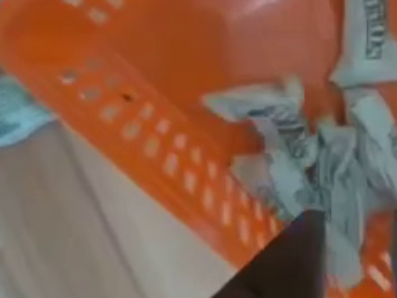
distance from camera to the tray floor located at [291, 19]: 7 inches.
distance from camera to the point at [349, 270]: 7 inches.
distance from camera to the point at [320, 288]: 3 inches.
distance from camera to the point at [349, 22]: 7 inches.
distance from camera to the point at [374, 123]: 7 inches.
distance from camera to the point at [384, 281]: 7 inches.
